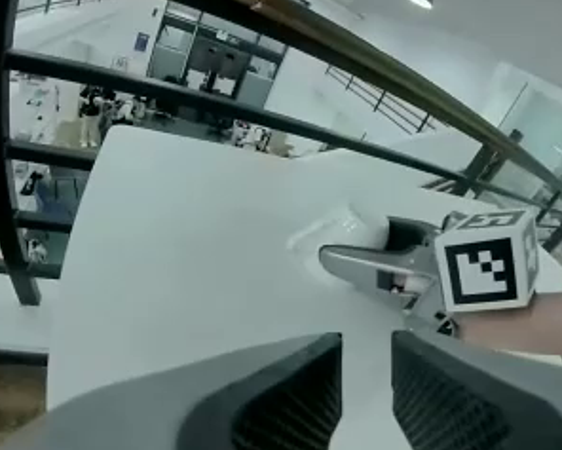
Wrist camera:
(1) Find the real distance, not the image one, between the point at (x=249, y=200) and the point at (x=173, y=346).
Options: 39.1 centimetres | 22.3 centimetres | 12.8 centimetres | 68.5 centimetres
Solution: 22.3 centimetres
(2) please estimate depth for the point at (x=173, y=346)
Options: 10.4 centimetres | 5.0 centimetres | 21.8 centimetres | 2.4 centimetres
Solution: 21.8 centimetres
(3) If I'm looking through this camera, how far away is the point at (x=249, y=200)?
Options: 152.7 centimetres | 39.9 centimetres | 20.4 centimetres | 78.1 centimetres
Solution: 39.9 centimetres
